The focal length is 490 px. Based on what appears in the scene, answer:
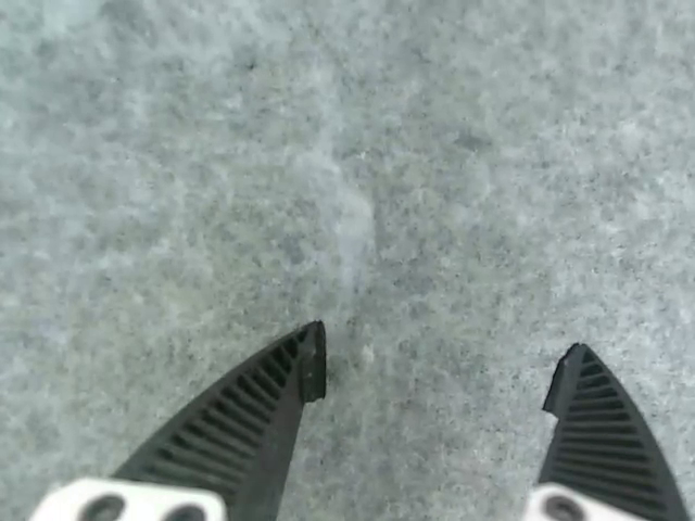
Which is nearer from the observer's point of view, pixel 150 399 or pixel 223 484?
pixel 223 484

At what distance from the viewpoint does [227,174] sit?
0.409ft

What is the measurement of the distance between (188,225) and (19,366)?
0.163ft

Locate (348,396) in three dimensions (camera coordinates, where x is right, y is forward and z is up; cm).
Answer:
(-0.3, 13.2, -3.7)

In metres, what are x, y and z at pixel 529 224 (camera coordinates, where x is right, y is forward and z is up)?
(0.051, 0.146, 0.011)

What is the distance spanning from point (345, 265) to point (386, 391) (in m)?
0.04

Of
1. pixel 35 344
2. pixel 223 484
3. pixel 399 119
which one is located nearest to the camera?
pixel 223 484

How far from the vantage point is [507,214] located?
0.475 feet

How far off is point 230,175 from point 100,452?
73 mm

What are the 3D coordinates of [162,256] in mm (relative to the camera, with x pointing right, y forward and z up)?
(-48, 121, 1)

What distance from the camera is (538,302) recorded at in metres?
0.15

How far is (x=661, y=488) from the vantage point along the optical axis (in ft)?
0.26

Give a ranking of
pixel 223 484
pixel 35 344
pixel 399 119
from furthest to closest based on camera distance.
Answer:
pixel 399 119
pixel 35 344
pixel 223 484

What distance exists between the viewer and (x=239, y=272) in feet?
0.41

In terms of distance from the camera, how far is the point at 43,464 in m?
0.11

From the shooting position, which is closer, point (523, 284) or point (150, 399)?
point (150, 399)

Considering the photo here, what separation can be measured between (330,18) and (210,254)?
0.07m

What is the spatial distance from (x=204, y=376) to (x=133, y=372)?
17 millimetres

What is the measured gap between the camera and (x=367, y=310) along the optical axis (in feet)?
0.44

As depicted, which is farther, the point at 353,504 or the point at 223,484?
the point at 353,504

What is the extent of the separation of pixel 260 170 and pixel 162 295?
0.130ft

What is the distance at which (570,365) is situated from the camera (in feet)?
0.37

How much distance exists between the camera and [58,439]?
114 millimetres
